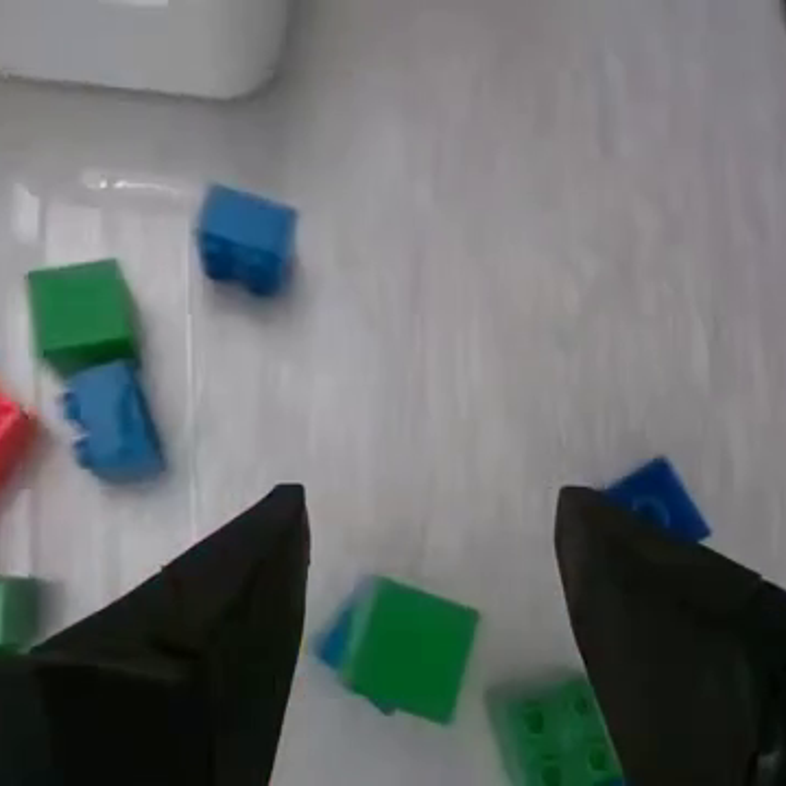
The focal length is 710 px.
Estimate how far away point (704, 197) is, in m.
0.305
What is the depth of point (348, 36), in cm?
30.5
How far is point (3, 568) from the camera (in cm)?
23.1
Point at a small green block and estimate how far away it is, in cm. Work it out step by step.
Location: (77, 293)
Edges: (33, 325), (134, 309)
Apparent span = √((134 − 33)² + (325 − 309)²) = 102 px
Physical span ≈ 3.2 cm
Depth = focal length × physical span ÷ apparent span = 710 × 3.2 ÷ 102 = 22.3 cm
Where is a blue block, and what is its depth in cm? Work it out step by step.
Location: (243, 221)
Edges: (197, 225), (291, 256)
Apparent span = √((291 − 197)² + (256 − 225)²) = 99 px
Physical span ≈ 3.3 cm
Depth = focal length × physical span ÷ apparent span = 710 × 3.3 ÷ 99 = 23.7 cm
